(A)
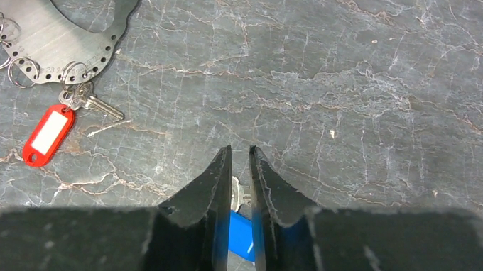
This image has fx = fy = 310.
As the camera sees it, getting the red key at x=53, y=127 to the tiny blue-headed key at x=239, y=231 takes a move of 5.3 in to the right, 2.5 in down and 1.1 in back.
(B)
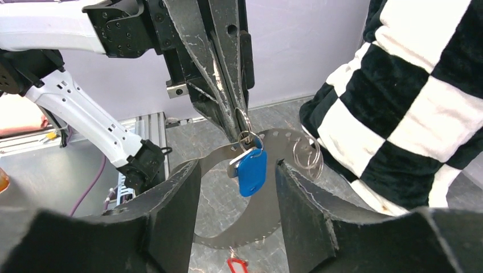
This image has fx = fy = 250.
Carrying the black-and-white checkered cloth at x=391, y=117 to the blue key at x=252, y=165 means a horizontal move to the left in the frame.
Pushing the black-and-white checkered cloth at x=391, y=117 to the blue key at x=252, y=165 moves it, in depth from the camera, closer
